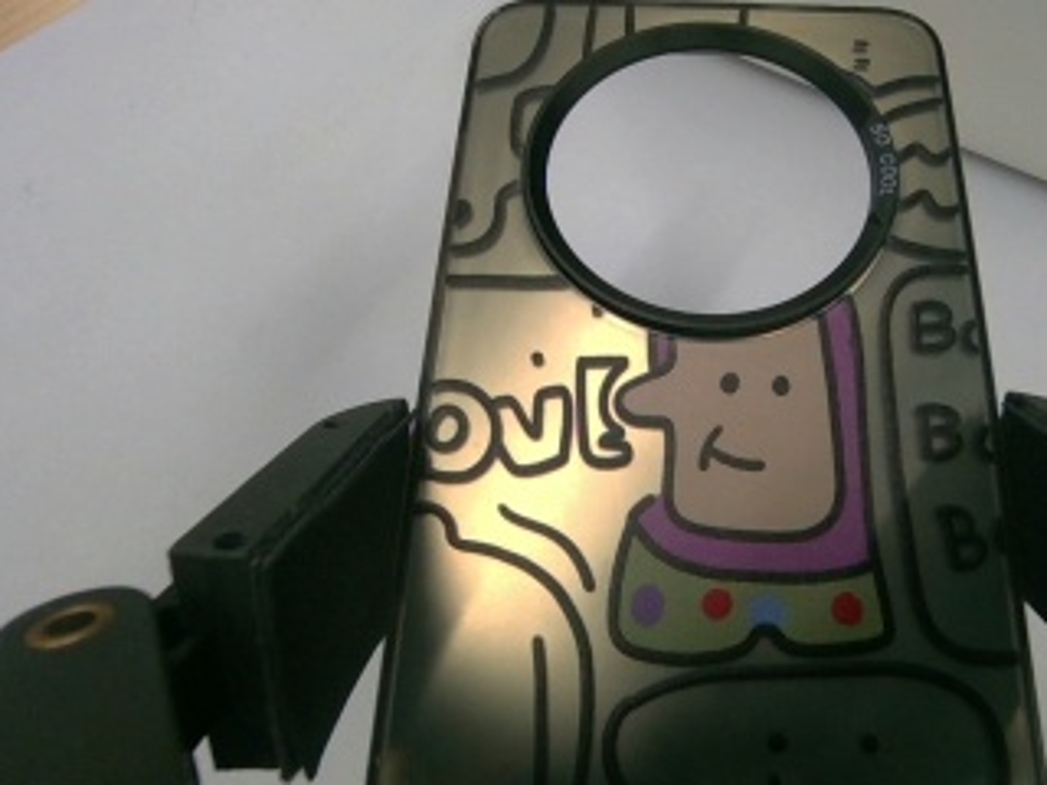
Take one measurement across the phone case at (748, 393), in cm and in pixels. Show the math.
True size: about 7.1 cm
Opposite edges: (423, 391), (992, 396)
Apparent size = sqrt((992 - 423)^2 + (396 - 391)^2) = 569 px
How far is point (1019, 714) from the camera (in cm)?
7.6
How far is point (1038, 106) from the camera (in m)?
0.199
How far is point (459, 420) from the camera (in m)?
0.088
